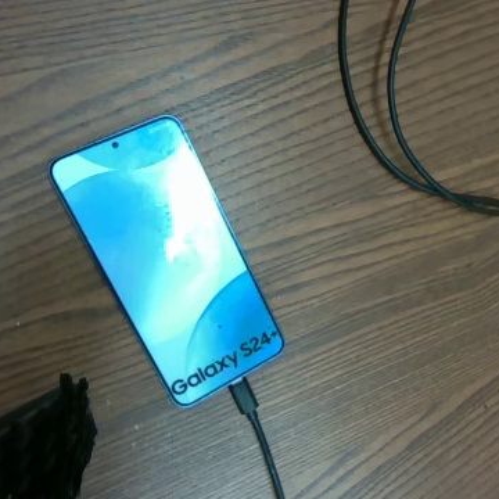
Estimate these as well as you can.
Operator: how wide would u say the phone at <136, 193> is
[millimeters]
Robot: Probably around 73 millimeters.
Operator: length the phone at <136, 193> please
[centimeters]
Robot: Roughly 15.7 centimeters at its longest.
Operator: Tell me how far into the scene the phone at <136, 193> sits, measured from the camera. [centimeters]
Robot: Roughly 25.0 centimeters from the viewpoint.
